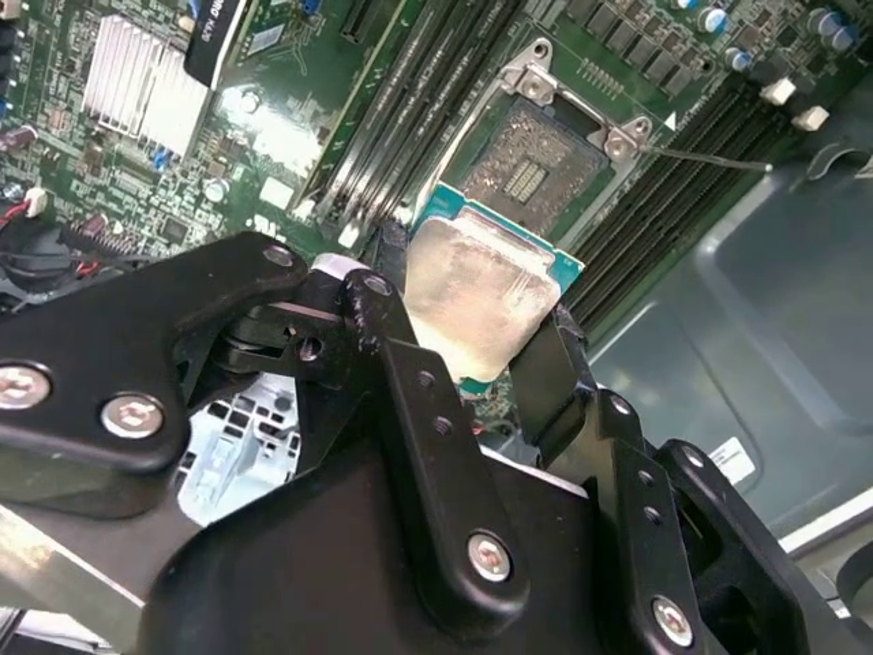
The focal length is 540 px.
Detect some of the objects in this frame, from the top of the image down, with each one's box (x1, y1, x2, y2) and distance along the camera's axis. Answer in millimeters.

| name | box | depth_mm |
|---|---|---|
| green computer motherboard | [0, 0, 868, 263] | 236 |
| silver heat sink | [83, 16, 209, 157] | 220 |
| white plastic part | [761, 76, 797, 106] | 208 |
| black RAM slot | [565, 78, 790, 330] | 258 |
| metal CPU socket | [461, 98, 610, 236] | 241 |
| white plastic part | [793, 105, 829, 132] | 214 |
| white plastic part | [25, 187, 49, 218] | 253 |
| white plastic part | [337, 222, 360, 250] | 248 |
| white plastic part | [177, 374, 303, 525] | 312 |

